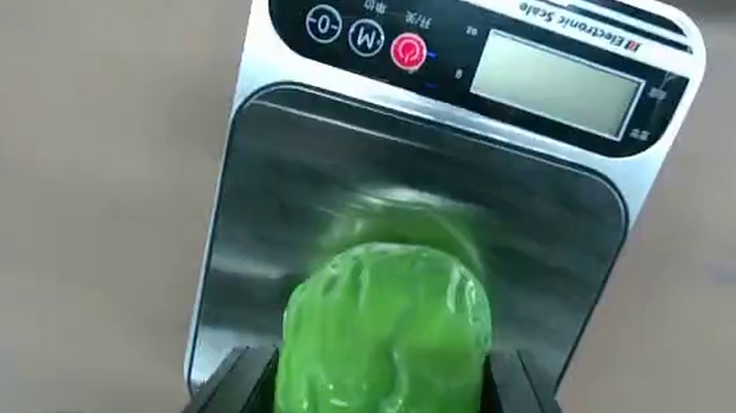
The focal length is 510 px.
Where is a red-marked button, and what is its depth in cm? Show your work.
Pixel: (410, 53)
Opposite edges: (408, 33), (408, 70)
Apparent span = 70 − 33 = 37 px
Physical span ≈ 1.2 cm
Distance from the camera = focal length × physical span / apparent span = 510 × 1.2 / 37 = 16.5 cm
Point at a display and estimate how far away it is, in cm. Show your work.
Pixel: (558, 83)
Opposite edges: (480, 60), (628, 111)
Apparent span = √((628 − 480)² + (111 − 60)²) = 157 px
Physical span ≈ 5.3 cm
Distance from the camera = focal length × physical span / apparent span = 510 × 5.3 / 157 = 17.2 cm
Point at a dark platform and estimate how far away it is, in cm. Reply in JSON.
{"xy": [522, 240], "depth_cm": 18.2}
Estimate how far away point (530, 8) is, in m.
0.163
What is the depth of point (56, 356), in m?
0.236
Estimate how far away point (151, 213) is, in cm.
21.1
